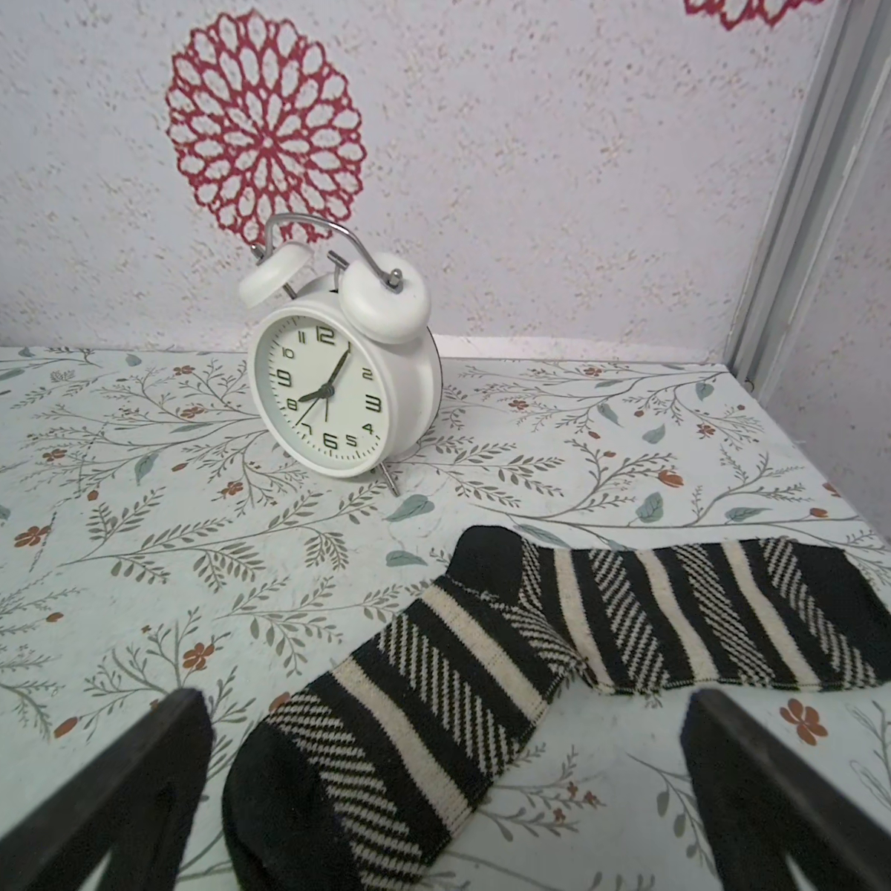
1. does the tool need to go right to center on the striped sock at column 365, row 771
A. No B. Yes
A
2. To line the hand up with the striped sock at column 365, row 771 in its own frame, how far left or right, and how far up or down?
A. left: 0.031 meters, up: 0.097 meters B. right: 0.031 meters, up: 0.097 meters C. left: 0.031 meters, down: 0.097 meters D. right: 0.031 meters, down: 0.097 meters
C
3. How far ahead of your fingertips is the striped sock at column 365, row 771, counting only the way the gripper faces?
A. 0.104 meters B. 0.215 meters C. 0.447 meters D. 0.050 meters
D
